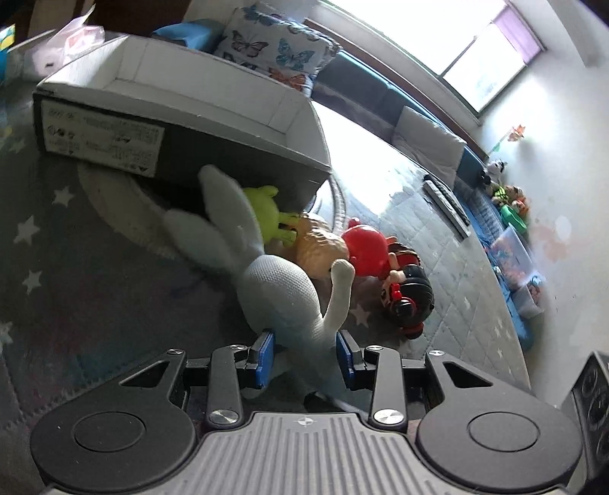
Q: i need the depth for the spot at (202, 98)
Reply in plain English.
A: About 31.3 cm from the camera.
Q: What distance is there between the spot at (485, 80) and the spot at (409, 376)? Reply in plain English.
A: Just about 335.2 cm.
Q: Looking at this photo, is the spot at (409, 376) or the spot at (485, 80) farther from where the picture was taken? Reply in plain English.
A: The spot at (485, 80) is further away.
Q: For the log: distance between the spot at (98, 266) and the spot at (202, 98)? Reply in plain English.
A: It comes to 27.8 cm.
Q: From the spot at (228, 117), how far is the spot at (502, 348)? Reply in plain English.
A: Around 56.3 cm.
Q: When you look at this photo, can you tell me which of the two, the spot at (98, 266) or the spot at (502, 348), is positioned farther away from the camera that took it? Reply in plain English.
A: Probably the spot at (502, 348).
Q: What's the depth of the spot at (231, 285) in this frame? Reply in plain English.
A: Around 20.3 cm.
Q: How far does the camera sit from the spot at (228, 117)? Reply in plain English.
A: Maybe 32.9 cm.
